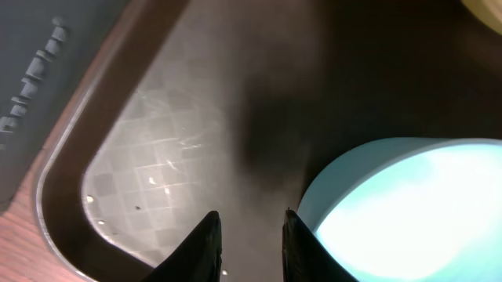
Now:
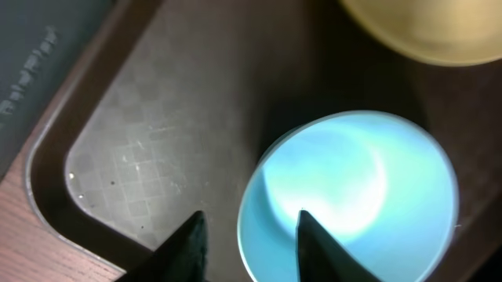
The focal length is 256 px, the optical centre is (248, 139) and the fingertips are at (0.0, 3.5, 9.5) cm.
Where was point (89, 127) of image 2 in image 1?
[109, 142]
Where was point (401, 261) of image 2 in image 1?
out of view
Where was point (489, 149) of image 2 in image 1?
out of view
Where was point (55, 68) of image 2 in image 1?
[66, 70]
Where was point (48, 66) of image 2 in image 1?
[56, 67]
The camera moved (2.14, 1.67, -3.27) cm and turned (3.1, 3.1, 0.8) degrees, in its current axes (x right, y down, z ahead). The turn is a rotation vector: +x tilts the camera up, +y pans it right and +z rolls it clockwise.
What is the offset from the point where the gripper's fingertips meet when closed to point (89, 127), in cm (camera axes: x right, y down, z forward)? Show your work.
Match in image 1: (109, 142)
Lens distortion: small
Corrected for the turn = (109, 142) rotated by (-3.1, -3.1, -0.8) degrees = (90, 158)
Disparity in y = 158 - 127 = 31 px
Pixels from centre = 158 - 139 = 19 px
Depth = (focal length * move down - pixels from centre * move ahead) / disparity = (256 * 1.67 - 19 * (-3.27)) / 31 = (427.52 - (-62.13)) / 31 = 489.65 / 31 = 15.8 cm
Right of the camera: about -10.0 cm
Down from the camera: about -0.8 cm
From the fingertips = (right, down, depth) - fingertips = (-10.0, -0.8, 15.8) - (0.0, 3.5, 9.5) = (-10.0, -4.3, 6.3) cm
Between the fingers? no
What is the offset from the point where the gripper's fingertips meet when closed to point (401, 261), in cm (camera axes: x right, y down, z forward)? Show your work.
Match in image 1: out of view, so can't triangulate
Depth: about 13.6 cm
Right of the camera: about 8.3 cm
Down from the camera: about 6.6 cm
From the fingertips = (right, down, depth) - fingertips = (8.3, 6.6, 13.6) - (0.0, 3.5, 9.5) = (8.3, 3.1, 4.1) cm
Between the fingers? no
